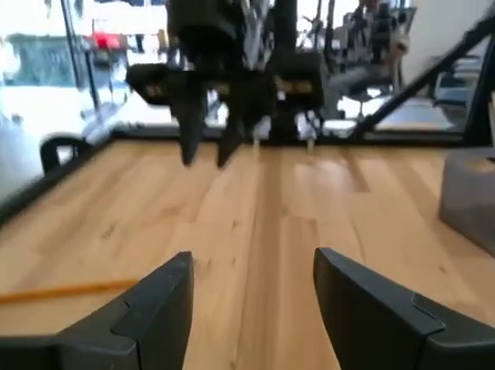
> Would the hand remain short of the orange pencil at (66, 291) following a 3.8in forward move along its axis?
yes
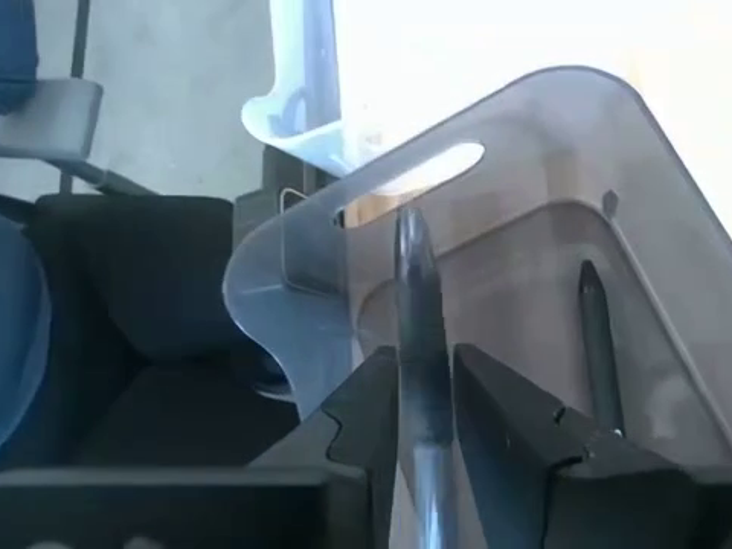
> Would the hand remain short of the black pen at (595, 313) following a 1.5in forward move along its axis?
yes
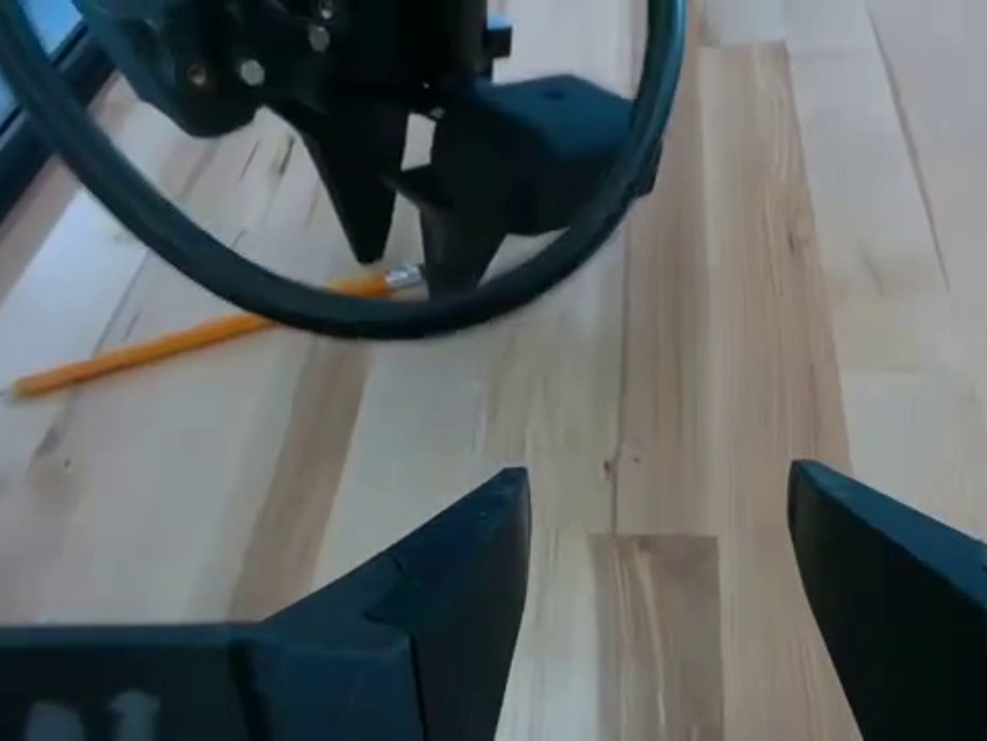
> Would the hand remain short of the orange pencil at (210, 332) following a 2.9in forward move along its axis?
yes
